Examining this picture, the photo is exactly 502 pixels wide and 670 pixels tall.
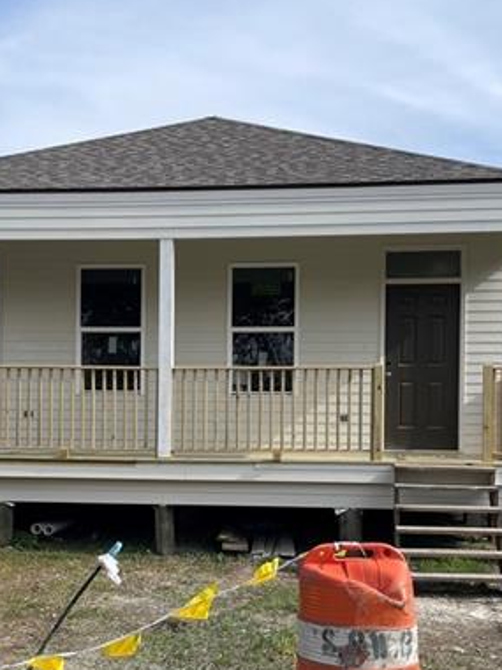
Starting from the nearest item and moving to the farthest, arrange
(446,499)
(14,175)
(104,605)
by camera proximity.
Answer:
(104,605) < (446,499) < (14,175)

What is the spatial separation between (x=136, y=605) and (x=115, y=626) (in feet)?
2.54

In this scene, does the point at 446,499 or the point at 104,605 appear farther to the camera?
the point at 446,499

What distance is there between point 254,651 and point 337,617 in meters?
2.87

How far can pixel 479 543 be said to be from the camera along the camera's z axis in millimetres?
11145

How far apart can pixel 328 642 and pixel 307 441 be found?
819 cm

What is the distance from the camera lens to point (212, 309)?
12.4 meters

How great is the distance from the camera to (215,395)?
11.9 meters

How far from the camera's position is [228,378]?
1077cm

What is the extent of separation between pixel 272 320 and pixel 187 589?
461cm

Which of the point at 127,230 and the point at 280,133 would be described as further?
the point at 280,133

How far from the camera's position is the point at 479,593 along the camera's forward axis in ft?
28.6

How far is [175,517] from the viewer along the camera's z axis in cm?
1132

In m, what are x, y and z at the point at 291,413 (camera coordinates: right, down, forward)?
(0.48, 0.94, 11.48)

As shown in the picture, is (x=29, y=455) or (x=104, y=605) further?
(x=29, y=455)

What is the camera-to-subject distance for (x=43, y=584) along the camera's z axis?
8.57m

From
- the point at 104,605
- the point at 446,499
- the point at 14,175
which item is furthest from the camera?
the point at 14,175

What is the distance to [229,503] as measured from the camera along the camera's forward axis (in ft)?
34.3

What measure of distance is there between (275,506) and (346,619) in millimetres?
6806

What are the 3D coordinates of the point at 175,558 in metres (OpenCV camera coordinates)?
(-0.82, 2.40, 10.22)

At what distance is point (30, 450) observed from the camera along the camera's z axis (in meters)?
11.4

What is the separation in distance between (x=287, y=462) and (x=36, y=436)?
11.4 ft

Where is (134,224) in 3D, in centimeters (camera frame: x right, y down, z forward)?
(-131, -123, 1102)
